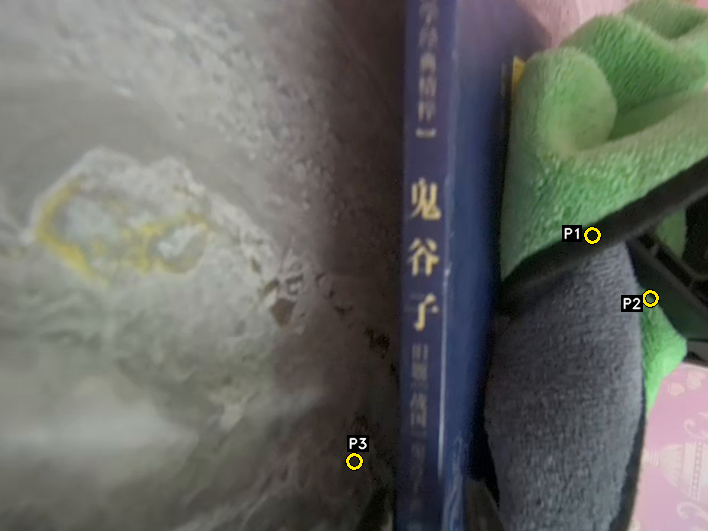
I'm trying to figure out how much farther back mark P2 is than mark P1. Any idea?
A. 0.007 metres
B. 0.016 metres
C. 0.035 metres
C. 0.035 metres

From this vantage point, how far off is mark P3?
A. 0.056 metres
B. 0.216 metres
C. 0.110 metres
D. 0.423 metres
C. 0.110 metres

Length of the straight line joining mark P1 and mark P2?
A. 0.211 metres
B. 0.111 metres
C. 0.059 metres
C. 0.059 metres

